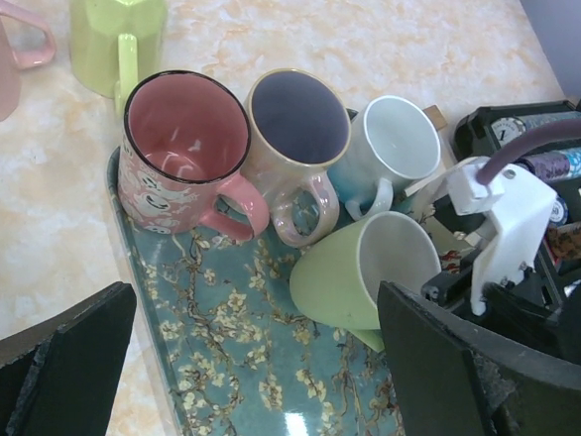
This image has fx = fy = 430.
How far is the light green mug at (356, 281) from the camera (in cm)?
33.8
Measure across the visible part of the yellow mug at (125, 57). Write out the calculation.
Physical size ≈ 7.8 cm
Edge pixels: (71, 57), (160, 57)
Size in pixels = 160 - 71 = 89 px
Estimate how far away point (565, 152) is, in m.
0.521
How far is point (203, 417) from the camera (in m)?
0.351
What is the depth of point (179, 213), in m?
0.330
